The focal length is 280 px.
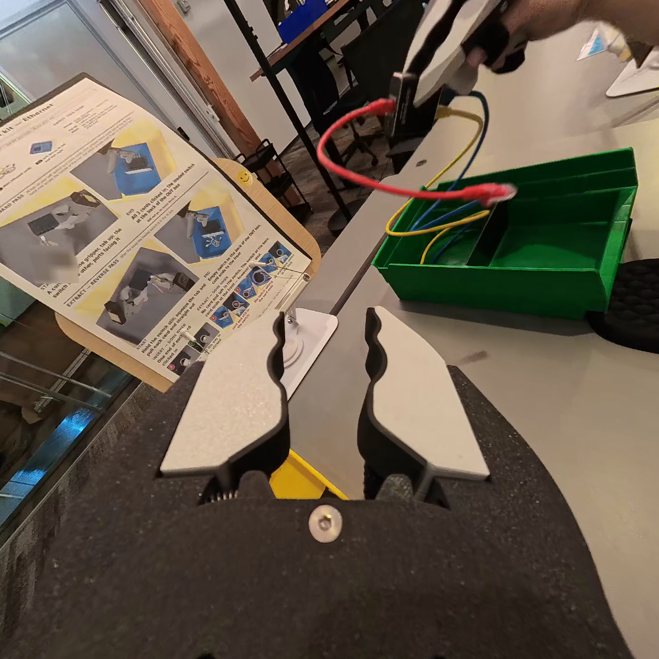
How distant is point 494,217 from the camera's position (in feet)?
1.449

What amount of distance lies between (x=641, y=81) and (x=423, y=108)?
0.683 metres

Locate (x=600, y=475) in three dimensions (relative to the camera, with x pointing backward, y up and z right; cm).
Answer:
(-26.4, -13.9, 25.9)

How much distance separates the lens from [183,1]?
356.7cm

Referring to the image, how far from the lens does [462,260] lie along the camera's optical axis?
0.503m

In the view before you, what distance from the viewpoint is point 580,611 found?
4.3 centimetres

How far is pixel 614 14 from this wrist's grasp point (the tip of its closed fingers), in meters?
0.412

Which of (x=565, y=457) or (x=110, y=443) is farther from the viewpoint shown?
(x=110, y=443)

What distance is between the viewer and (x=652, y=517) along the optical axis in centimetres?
23.4

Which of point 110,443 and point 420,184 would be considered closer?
point 420,184

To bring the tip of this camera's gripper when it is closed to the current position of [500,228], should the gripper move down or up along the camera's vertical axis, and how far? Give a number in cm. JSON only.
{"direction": "up", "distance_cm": 16.4}

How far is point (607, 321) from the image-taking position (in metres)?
0.320

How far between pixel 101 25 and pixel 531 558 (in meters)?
4.682

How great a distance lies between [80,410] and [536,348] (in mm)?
3815

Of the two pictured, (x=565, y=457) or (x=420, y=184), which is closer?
(x=565, y=457)

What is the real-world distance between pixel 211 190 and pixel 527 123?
805 mm

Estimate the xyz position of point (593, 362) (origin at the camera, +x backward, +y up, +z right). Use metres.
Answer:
(-0.319, -0.039, 0.304)

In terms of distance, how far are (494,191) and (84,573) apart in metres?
0.416

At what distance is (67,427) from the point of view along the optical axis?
2733mm

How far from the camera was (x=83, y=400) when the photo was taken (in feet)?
9.456

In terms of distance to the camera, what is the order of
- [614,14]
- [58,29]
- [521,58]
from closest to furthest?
[614,14] < [521,58] < [58,29]

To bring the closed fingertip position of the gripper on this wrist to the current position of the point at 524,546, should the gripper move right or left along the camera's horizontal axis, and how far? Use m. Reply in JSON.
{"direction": "right", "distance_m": 0.037}

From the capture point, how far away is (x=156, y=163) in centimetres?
38.6

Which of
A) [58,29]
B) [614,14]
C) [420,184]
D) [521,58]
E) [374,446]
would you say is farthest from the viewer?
[58,29]

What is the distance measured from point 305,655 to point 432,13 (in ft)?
1.510

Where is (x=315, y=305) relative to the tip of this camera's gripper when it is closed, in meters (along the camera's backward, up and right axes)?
(-0.508, 0.048, -0.032)

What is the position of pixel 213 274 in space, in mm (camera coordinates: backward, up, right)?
(-414, 83, -173)
